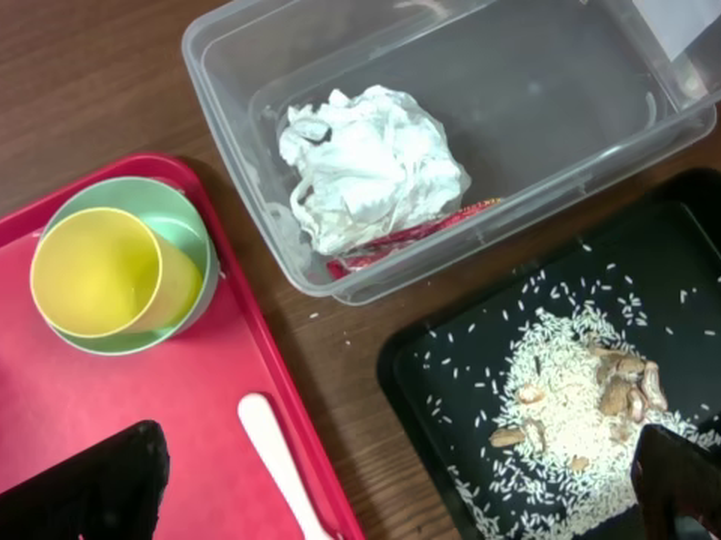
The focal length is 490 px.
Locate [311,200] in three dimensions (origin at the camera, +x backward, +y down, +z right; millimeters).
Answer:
(-343, -48, -33)

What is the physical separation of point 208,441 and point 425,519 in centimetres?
16.0

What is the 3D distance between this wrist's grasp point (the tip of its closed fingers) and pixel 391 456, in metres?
0.260

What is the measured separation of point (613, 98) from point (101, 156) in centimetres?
40.2

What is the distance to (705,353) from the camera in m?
0.319

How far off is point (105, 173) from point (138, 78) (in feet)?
0.297

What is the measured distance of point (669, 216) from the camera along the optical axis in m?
0.337

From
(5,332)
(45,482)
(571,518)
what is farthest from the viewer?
(5,332)

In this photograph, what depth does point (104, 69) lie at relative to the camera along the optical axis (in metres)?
0.415

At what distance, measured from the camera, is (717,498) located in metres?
0.067

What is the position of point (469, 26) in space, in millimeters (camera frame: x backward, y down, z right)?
(-380, -194, 87)

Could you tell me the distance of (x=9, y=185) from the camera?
406 mm

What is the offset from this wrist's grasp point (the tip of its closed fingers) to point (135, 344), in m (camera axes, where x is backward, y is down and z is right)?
(-0.213, 0.011, -0.143)

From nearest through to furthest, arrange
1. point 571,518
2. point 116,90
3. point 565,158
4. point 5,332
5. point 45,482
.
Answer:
point 45,482 → point 571,518 → point 565,158 → point 5,332 → point 116,90

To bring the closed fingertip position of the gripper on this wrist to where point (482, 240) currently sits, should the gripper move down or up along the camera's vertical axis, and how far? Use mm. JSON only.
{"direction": "up", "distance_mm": 56}

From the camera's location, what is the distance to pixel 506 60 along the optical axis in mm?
371

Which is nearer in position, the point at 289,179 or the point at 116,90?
the point at 289,179

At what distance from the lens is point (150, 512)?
3.68 inches

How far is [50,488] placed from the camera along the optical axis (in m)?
0.070

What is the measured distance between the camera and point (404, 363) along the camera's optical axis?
1.127 feet

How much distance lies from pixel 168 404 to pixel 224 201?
0.503 ft

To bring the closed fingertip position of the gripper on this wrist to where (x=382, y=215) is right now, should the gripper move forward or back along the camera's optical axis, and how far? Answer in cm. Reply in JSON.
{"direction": "forward", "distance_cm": 24.0}

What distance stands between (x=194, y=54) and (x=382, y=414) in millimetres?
259

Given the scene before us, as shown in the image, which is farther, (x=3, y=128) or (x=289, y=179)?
(x=3, y=128)

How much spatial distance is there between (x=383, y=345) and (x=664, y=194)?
0.229m

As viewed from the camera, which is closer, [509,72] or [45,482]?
[45,482]

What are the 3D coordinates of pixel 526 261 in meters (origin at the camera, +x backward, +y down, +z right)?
(-0.345, -0.006, 0.121)
